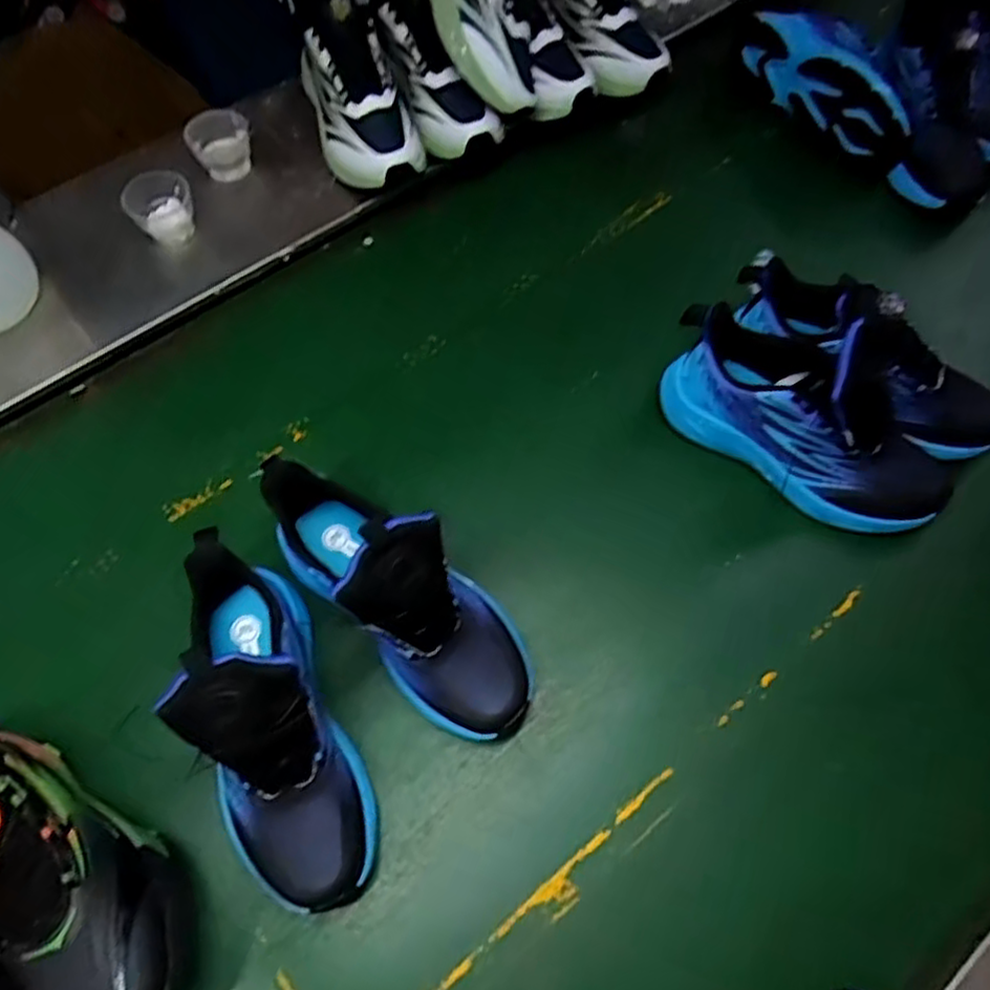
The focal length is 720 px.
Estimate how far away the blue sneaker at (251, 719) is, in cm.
48.9
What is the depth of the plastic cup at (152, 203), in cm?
73.8
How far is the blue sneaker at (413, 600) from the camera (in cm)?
52.9
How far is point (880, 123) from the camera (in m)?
0.777
